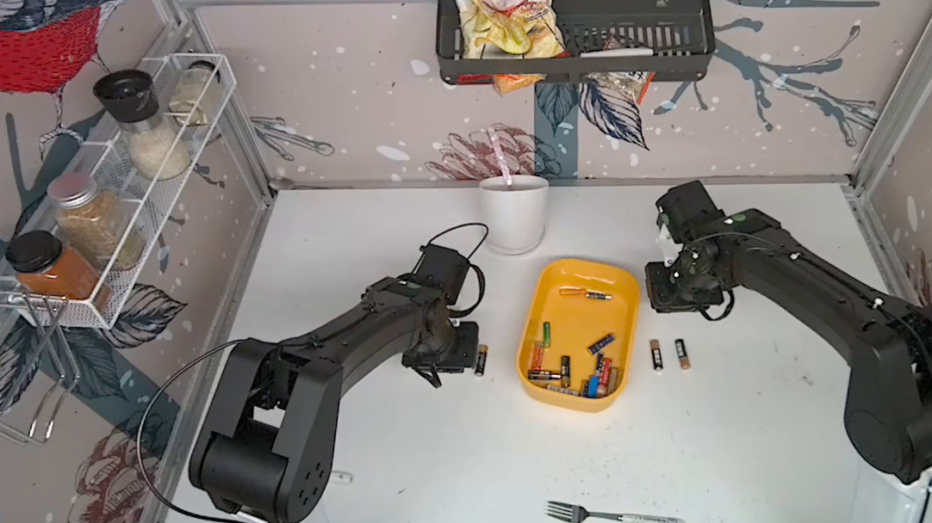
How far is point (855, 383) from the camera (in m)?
0.528
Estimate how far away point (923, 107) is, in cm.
110.1
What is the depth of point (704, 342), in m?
0.998
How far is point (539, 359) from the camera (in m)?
0.976
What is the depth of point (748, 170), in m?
1.274
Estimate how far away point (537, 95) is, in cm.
116.0
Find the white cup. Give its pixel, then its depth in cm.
(512, 210), 104.1 cm
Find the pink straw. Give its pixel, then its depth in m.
(495, 142), 1.094 m
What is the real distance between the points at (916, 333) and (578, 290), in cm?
58.2
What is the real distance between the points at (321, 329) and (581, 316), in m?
0.540
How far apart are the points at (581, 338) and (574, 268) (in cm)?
11.3
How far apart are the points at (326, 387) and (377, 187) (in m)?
0.817
